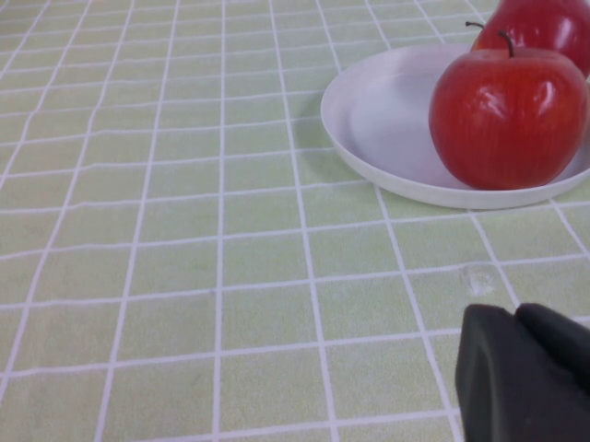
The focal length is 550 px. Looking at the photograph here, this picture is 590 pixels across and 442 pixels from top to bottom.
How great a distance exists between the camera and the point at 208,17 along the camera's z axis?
0.559m

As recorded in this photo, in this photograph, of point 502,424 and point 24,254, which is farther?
point 24,254

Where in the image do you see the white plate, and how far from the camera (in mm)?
(378, 121), 395 mm

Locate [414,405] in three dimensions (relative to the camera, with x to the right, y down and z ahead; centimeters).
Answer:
(5.1, 7.4, 23.3)

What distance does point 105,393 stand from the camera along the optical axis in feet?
0.810

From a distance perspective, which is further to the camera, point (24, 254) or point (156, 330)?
point (24, 254)

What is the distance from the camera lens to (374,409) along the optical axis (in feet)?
0.765

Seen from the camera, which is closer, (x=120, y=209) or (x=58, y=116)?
(x=120, y=209)

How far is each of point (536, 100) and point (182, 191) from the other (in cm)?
20.8

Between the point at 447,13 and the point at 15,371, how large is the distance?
475mm

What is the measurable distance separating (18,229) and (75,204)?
0.035 meters

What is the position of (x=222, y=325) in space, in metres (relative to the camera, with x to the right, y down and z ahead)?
(-0.033, 0.047, 0.271)

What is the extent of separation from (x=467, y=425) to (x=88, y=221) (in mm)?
279

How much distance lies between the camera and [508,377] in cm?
8.1

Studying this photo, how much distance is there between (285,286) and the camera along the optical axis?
28.7cm

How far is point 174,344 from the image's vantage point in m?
0.264

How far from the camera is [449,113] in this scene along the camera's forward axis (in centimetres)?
30.2

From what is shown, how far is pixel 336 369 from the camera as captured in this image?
0.814 ft
